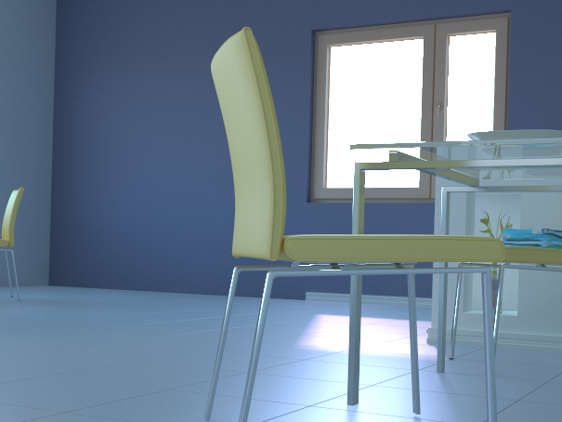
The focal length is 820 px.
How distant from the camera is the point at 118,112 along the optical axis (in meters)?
6.95

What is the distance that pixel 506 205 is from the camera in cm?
347

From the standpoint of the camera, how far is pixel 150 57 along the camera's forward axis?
6820 mm

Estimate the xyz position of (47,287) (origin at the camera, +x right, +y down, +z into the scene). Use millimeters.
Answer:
(-1903, 633, 6890)

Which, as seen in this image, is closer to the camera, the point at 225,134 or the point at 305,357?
the point at 305,357

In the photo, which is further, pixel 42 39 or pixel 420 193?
pixel 42 39

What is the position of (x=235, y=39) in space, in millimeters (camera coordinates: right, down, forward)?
(-72, -277, 1364)

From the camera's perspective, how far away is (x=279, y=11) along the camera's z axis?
6.25 meters

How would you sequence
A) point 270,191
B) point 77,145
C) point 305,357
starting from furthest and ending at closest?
point 77,145
point 305,357
point 270,191

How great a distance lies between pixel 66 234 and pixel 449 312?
468 centimetres

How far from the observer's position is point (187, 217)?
6.56m

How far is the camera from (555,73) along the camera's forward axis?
5.21 m

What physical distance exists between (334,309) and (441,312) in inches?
105

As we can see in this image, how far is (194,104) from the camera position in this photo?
658 cm

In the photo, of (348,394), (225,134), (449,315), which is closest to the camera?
(348,394)

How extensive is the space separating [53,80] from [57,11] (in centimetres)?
59

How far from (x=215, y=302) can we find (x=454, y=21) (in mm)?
2499

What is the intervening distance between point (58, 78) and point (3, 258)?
1.63 m

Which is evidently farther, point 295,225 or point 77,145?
point 77,145

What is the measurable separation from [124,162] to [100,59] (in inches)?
35.5

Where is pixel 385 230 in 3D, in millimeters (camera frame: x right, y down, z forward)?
(727, 139, 5722)

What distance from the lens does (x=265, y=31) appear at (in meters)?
6.30

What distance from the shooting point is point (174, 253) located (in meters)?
6.60
